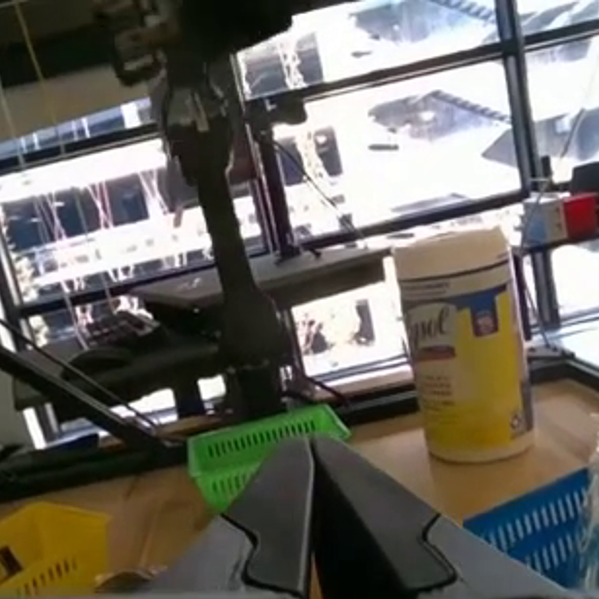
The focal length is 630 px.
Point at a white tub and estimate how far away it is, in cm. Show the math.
Position in the image: (463, 345)
Opposite edges: (449, 230), (482, 461)
Apparent size = √((482 - 449)² + (461 - 230)²) = 233 px
Actual size ≈ 21.3 cm
Distance = focal length · actual size / apparent size = 630 · 21.3 / 233 = 57.6 cm
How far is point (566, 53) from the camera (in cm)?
334.7
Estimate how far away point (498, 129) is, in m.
3.43
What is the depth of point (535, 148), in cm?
344.6
